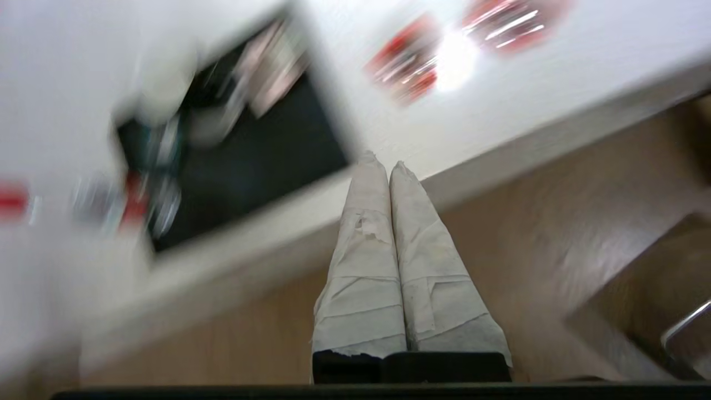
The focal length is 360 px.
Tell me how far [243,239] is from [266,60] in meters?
0.250

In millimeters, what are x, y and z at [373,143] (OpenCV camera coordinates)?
(17, -73, 456)

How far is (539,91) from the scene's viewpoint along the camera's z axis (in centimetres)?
40.2

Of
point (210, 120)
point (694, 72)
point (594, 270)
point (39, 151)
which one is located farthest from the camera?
point (594, 270)

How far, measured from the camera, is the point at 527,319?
1.077 metres

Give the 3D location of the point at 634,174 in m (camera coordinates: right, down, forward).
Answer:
(0.785, -0.075, 1.025)

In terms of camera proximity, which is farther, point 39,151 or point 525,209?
point 525,209

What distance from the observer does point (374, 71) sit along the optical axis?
1.499 ft

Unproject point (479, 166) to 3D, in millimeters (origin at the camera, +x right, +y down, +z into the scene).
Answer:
(140, -41, 423)

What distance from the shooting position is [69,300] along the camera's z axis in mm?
606

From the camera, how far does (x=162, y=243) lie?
0.550 meters

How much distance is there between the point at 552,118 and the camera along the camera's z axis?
1.305 feet

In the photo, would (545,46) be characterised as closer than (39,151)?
Yes

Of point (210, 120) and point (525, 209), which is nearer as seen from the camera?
point (210, 120)

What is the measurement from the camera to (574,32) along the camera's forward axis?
1.287 ft

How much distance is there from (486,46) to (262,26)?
0.992 feet

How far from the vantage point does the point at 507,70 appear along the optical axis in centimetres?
41.1

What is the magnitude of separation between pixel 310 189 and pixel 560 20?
353mm

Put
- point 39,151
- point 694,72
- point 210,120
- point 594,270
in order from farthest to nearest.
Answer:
point 594,270 → point 39,151 → point 210,120 → point 694,72

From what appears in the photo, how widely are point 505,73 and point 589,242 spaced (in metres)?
0.846

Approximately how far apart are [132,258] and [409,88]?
500 mm

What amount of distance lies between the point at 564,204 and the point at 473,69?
2.704 ft

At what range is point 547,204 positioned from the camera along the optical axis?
109.0cm
